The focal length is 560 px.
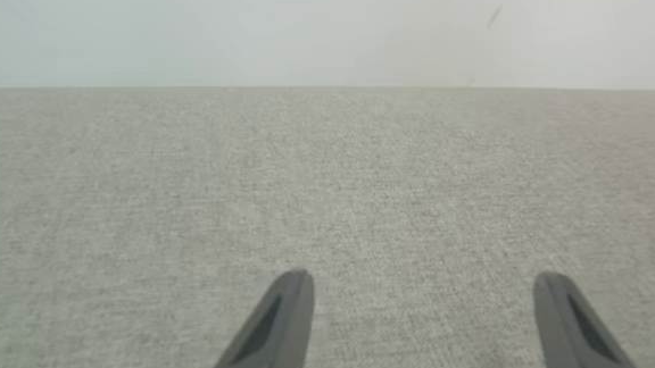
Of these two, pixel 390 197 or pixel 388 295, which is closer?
pixel 388 295

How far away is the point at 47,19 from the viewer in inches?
16.32

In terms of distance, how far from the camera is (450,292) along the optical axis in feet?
0.433

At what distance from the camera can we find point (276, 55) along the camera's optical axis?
451mm

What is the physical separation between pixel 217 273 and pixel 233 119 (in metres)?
0.105

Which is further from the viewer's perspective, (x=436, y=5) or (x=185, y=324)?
(x=436, y=5)

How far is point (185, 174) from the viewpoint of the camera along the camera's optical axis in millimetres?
184

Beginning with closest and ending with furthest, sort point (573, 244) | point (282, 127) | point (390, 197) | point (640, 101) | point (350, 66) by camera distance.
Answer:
point (573, 244)
point (390, 197)
point (282, 127)
point (640, 101)
point (350, 66)

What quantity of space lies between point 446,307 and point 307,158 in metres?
0.085

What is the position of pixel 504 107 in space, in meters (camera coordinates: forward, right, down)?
(0.258, 0.083, -0.036)

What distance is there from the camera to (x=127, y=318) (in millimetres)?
125

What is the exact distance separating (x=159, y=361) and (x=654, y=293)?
0.390 feet

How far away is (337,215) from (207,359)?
6.0 centimetres

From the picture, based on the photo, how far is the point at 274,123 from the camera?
0.746 feet

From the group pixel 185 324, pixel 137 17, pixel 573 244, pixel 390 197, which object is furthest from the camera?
pixel 137 17

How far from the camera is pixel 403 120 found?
23.3 cm

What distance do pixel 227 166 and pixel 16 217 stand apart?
6.1cm

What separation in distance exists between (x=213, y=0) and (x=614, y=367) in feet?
1.318

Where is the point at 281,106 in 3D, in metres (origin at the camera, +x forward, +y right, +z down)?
(0.247, -0.019, -0.033)

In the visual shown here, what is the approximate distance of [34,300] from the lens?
13.1 cm

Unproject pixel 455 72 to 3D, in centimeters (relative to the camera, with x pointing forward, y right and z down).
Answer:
(47.9, 11.0, -9.6)

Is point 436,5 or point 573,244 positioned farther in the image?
point 436,5

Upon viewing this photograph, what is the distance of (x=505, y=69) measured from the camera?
1.594 feet
